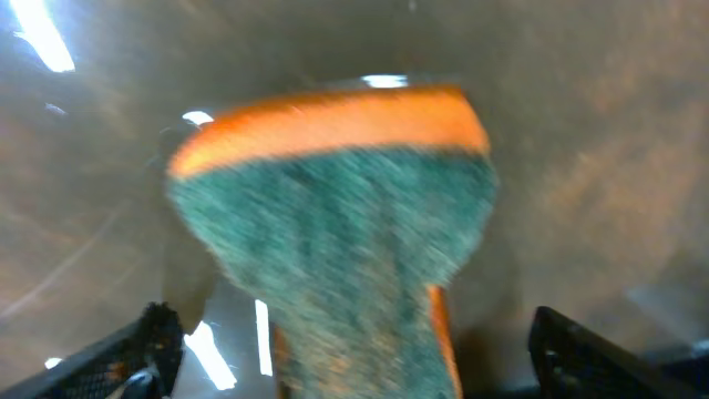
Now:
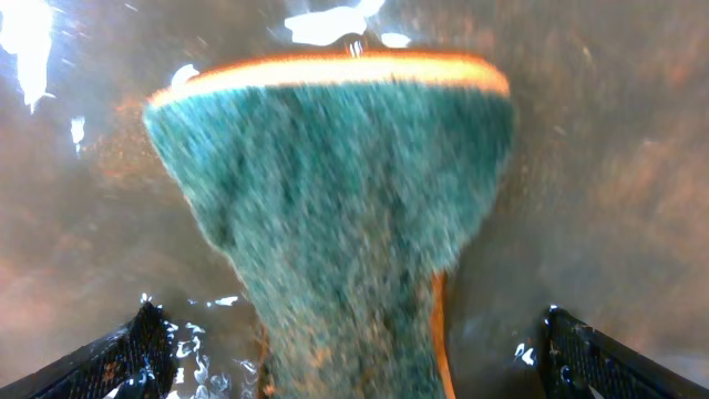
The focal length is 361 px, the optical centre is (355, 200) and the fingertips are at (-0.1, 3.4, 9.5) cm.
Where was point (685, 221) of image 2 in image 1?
[614, 223]
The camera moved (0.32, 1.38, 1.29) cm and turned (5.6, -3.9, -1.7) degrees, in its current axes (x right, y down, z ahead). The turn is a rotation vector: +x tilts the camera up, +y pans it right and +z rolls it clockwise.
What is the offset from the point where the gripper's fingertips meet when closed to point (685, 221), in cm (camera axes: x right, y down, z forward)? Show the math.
Same point in image 1: (614, 223)
Lens distortion: small
Corrected for the turn = (614, 223) rotated by (-5.6, 3.9, 1.7) degrees = (655, 270)
Shift in y = 270 - 221 = 49 px
Pixels from centre = 270 - 200 = 70 px
Depth = (focal length · move down - pixels from centre · move ahead) / shift = (361 · 1.38 - 70 · 1.29) / 49 = (498.18 - 90.3) / 49 = 407.88 / 49 = 8.3 cm
Right of the camera = (x - centre x) · depth / focal length = (685 - 355) · 8.3 / 361 = 7.6 cm
Down from the camera = (y - centre y) · depth / focal length = (221 - 200) · 8.3 / 361 = 0.5 cm
Offset = (right, down, depth) - fingertips = (7.6, 0.5, 8.3) - (-0.1, 3.4, 9.5) = (7.7, -2.9, -1.2) cm
Between the fingers? no
